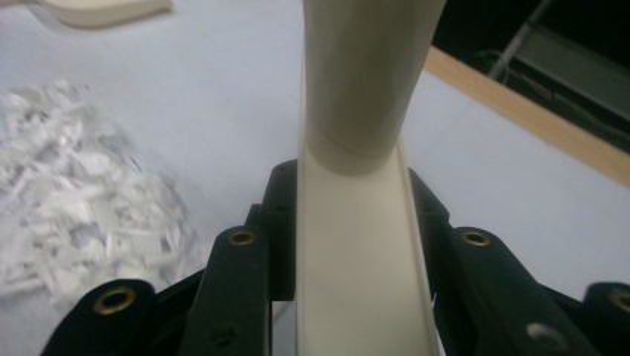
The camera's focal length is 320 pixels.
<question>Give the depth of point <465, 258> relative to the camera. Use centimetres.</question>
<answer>Approximately 6.5 centimetres.</answer>
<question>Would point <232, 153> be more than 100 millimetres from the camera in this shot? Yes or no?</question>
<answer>Yes.</answer>
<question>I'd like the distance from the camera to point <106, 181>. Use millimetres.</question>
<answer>Somewhere near 203 millimetres.</answer>
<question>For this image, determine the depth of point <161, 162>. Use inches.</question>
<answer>Point <161, 162> sits about 8.7 inches away.</answer>
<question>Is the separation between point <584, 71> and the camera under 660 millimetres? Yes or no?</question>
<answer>No.</answer>
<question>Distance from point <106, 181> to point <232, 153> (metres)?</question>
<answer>Around 0.082 metres, point to point.</answer>
